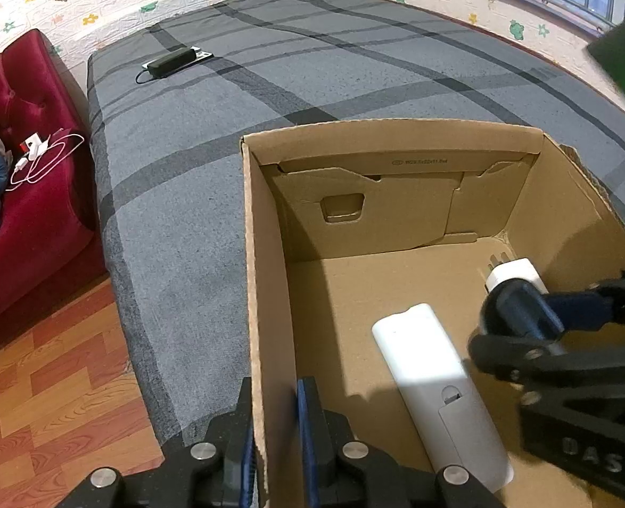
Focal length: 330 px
Given the black power brick near (171, 62) and the red sofa near (31, 111), the farther one from the lens is the red sofa.
The camera depth at the open cardboard box near (393, 140) is 18.6 centimeters.
Of pixel (200, 75) and pixel (350, 36), the more remote from the camera is pixel (350, 36).
Of pixel (426, 435) and pixel (367, 201), the camera is closer to pixel (426, 435).
Measured from the camera, pixel (405, 286) is 24.0 centimeters away.
